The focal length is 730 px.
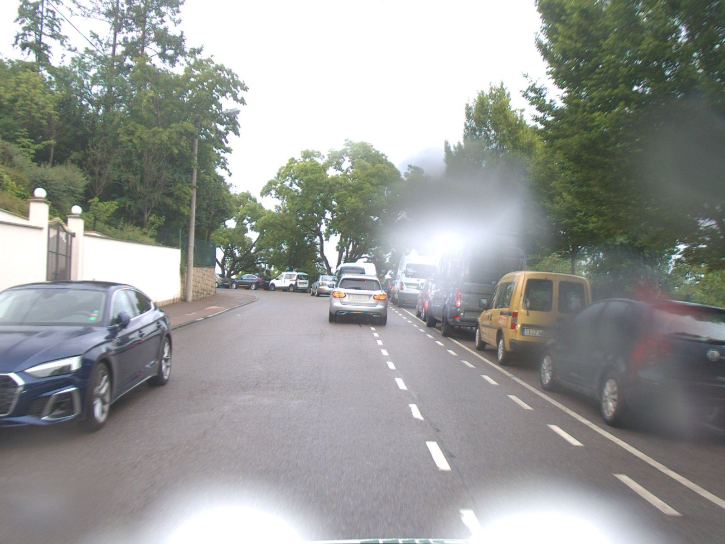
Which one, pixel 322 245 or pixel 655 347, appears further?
pixel 322 245

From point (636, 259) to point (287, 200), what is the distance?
4945 centimetres

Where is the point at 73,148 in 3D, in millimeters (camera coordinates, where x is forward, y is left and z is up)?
(33244, 12994, 5289)

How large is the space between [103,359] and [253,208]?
71773mm

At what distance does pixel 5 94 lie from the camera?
28.2 m

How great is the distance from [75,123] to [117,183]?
3.12 m

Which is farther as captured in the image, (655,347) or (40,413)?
(655,347)

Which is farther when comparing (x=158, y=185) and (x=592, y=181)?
(x=158, y=185)

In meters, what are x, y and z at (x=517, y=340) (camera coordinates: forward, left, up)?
(13.40, -2.84, -1.20)

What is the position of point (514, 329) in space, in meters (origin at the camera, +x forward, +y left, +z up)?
(13.43, -2.80, -1.01)

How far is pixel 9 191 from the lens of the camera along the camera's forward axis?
2279 cm

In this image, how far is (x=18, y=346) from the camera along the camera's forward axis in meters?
6.81

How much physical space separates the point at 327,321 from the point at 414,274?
52.6 feet

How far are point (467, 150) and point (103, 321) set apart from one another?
20421 mm

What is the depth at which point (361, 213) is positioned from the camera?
71606mm

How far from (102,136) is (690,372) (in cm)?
3027

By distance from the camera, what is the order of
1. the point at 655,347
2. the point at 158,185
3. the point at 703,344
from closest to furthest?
the point at 703,344 < the point at 655,347 < the point at 158,185

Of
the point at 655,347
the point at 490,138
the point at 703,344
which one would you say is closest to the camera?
the point at 703,344

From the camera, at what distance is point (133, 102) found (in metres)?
33.2

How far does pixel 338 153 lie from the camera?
6899cm

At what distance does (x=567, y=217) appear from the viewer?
59.2 ft

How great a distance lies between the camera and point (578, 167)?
11.5 m

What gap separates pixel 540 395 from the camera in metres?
10.3
